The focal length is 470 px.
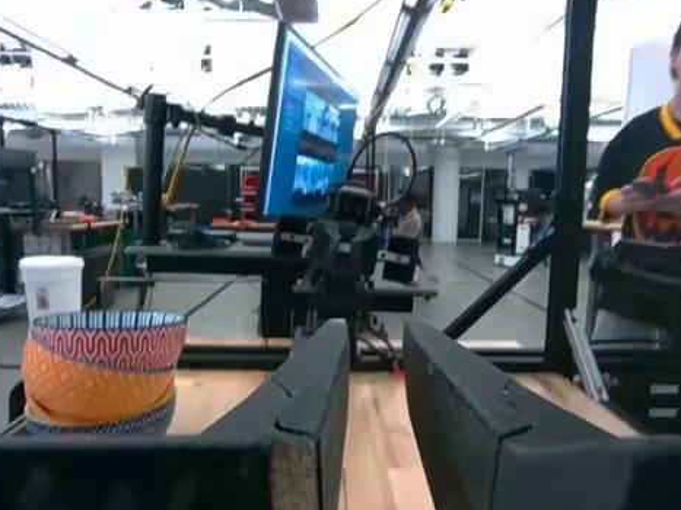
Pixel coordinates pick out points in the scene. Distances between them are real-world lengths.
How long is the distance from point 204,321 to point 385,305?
9.257 feet

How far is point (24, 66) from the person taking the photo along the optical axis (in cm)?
480.7

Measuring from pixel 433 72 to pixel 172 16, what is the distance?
2.625 metres

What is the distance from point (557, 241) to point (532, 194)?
4781 millimetres

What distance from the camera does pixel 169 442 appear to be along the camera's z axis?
0.117 ft

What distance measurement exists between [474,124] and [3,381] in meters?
4.582

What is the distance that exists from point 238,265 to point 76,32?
4.659 meters

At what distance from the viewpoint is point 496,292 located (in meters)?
0.764

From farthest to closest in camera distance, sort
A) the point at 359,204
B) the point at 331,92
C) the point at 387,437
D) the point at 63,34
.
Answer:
the point at 63,34
the point at 331,92
the point at 359,204
the point at 387,437

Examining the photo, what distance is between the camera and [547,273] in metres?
0.803

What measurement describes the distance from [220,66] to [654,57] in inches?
149.75

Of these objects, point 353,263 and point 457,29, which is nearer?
point 353,263

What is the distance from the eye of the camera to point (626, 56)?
3.858 m

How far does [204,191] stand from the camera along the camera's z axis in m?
5.080

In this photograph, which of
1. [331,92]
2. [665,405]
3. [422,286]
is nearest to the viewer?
[665,405]

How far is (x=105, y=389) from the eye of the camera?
34.3 cm

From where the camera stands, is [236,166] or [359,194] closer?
[359,194]

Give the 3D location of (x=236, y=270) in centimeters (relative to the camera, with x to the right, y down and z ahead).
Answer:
(-25.6, 3.8, 116.4)

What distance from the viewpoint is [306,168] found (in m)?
1.244

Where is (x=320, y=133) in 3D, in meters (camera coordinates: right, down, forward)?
(-0.056, -0.333, 1.294)

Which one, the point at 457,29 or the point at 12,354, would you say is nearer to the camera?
the point at 12,354

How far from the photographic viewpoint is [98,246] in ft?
15.717

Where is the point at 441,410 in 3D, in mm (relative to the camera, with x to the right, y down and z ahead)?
(16, 25, 76)
